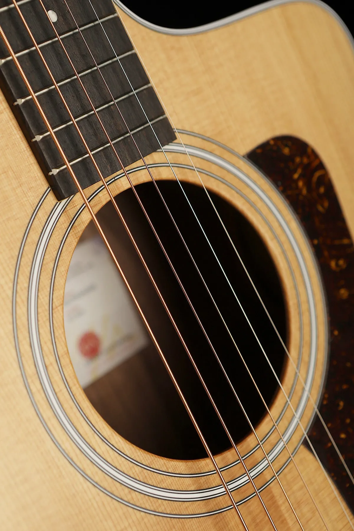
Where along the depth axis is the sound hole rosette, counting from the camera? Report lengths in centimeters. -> 25.3
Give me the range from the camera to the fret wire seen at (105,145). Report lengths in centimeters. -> 26.5
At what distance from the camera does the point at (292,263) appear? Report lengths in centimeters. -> 31.7
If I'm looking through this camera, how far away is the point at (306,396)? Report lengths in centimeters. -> 31.5
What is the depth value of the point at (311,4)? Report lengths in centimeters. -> 32.2
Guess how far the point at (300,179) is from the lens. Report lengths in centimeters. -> 32.5
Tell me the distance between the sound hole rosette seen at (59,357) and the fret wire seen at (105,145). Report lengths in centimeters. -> 8.6
